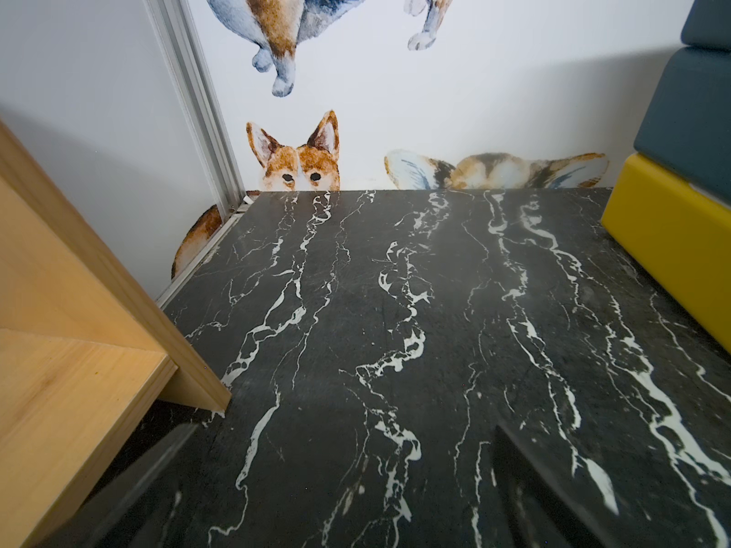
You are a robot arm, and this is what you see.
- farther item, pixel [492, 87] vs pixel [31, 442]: pixel [492, 87]
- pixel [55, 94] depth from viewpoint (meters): 0.24
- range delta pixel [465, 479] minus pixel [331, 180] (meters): -0.31
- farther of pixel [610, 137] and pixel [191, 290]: pixel [610, 137]
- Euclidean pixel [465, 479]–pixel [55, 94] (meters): 0.40
